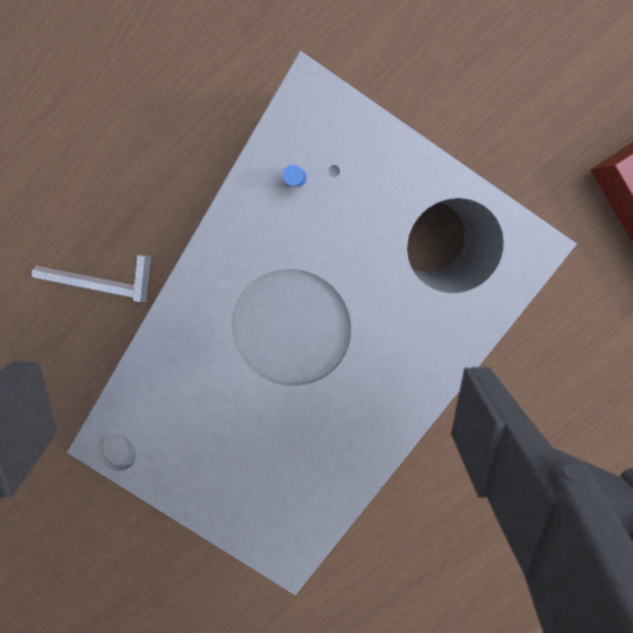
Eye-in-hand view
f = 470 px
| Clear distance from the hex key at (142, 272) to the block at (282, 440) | 22 mm |
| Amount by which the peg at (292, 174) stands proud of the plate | 15 mm |
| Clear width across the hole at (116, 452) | 19 mm |
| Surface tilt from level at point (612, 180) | 90° |
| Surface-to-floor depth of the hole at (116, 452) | 5 mm |
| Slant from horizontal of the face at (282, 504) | 0° |
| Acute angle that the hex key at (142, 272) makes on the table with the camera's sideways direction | 10° |
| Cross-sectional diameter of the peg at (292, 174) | 7 mm |
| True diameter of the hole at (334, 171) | 5 mm |
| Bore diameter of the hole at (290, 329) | 52 mm |
